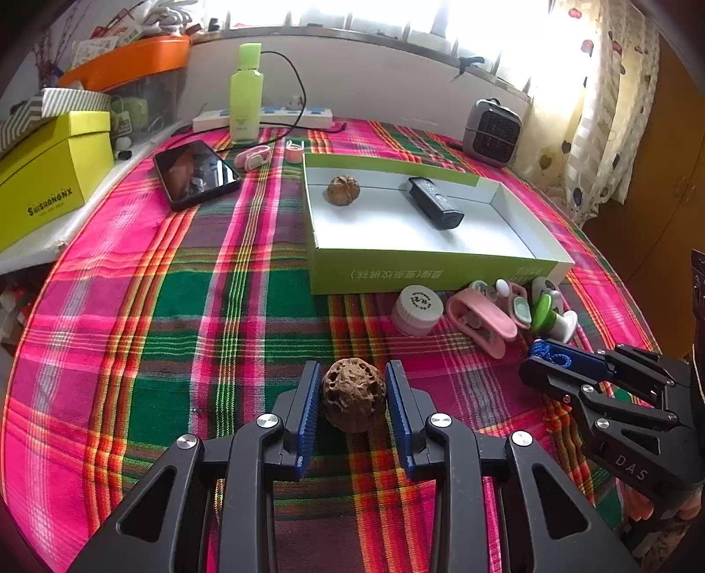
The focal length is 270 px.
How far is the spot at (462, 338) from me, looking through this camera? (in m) That's 0.16 m.
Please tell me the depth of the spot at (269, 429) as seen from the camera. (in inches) That's 3 in.
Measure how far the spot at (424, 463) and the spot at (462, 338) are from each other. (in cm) Just about 11 cm.
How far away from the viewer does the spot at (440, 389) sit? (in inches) Somewhere near 5 in.
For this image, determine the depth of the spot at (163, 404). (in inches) Somewhere near 4 in.
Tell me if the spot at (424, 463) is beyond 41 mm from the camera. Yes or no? yes
